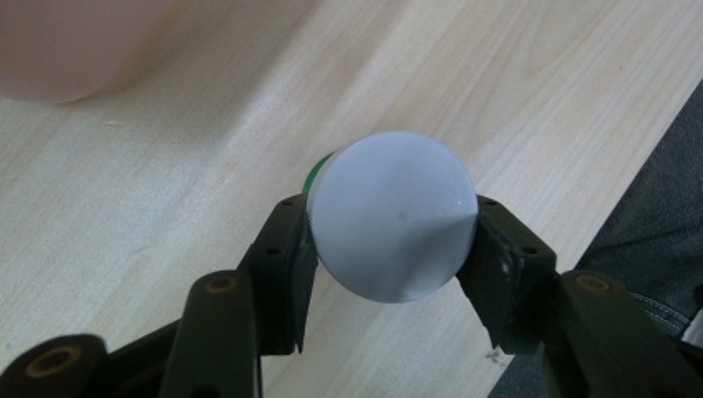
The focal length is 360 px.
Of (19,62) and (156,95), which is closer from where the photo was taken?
(19,62)

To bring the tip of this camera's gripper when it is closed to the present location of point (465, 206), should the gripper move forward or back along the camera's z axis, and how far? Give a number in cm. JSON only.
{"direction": "back", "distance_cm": 3.2}

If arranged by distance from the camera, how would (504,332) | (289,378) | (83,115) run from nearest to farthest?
(504,332)
(83,115)
(289,378)

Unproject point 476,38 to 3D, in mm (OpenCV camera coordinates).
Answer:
(50, -65, 144)

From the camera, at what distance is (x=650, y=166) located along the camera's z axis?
0.814 feet

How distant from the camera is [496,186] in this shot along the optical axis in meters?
0.15

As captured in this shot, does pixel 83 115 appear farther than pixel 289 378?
No

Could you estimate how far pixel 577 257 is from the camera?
161 mm

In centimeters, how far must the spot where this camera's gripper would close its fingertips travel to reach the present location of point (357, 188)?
3.8

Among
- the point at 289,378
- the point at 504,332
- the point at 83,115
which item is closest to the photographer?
the point at 504,332

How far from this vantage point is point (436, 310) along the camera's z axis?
150 millimetres

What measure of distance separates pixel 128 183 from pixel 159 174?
1.0cm

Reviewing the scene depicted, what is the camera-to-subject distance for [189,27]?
12.2 cm

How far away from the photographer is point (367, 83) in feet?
0.45

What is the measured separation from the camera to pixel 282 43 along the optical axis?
12.9cm

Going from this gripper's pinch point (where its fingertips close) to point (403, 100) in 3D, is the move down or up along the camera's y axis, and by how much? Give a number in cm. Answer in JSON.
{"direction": "up", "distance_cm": 4.6}

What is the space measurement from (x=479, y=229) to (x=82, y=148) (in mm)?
125

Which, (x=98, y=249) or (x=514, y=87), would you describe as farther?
(x=514, y=87)

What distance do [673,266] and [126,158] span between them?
34.2cm

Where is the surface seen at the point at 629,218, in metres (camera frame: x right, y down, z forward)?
(0.203, 0.014, 0.261)

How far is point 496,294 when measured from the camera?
7.6 cm

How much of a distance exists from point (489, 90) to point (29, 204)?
0.17m

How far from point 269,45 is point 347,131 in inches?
1.62

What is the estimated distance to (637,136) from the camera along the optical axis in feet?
0.53

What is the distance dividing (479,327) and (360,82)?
114 mm

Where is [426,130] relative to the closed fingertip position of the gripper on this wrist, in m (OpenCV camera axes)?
(0.020, -0.035, 0.029)

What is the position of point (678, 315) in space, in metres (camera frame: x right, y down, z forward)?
(0.228, 0.081, 0.249)
